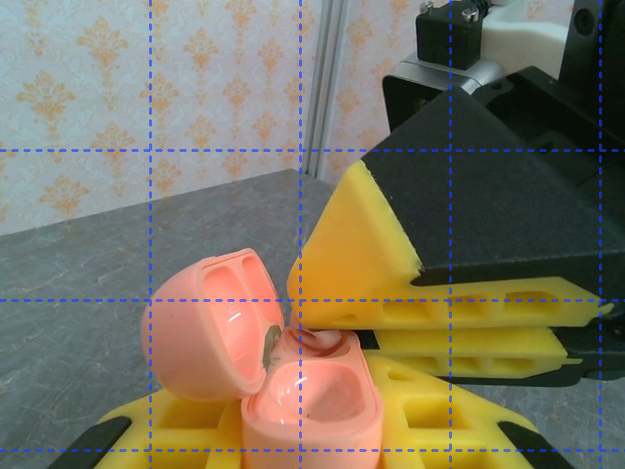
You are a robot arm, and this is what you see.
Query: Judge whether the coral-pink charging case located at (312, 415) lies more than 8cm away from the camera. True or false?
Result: false
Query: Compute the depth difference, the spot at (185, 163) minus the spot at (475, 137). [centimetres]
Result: by 54.3cm
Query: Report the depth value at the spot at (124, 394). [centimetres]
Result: It's roughly 29.8cm from the lens.
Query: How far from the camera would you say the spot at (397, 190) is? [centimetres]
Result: Roughly 8.2cm.
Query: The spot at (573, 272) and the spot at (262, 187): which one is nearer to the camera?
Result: It looks like the spot at (573, 272) is nearer.
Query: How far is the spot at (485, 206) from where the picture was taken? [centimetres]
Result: Looks like 7.2cm.
